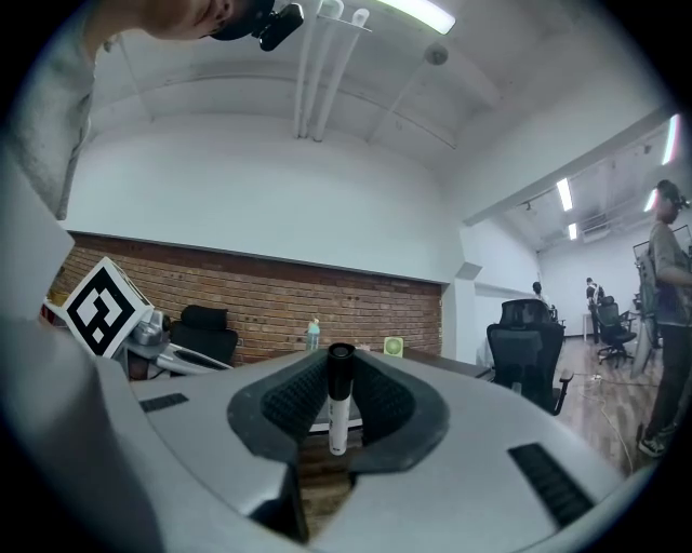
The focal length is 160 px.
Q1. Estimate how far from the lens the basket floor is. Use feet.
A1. I can't find the basket floor in this picture.

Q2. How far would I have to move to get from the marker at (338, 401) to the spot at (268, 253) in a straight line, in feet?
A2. I'd say 3.8 feet.

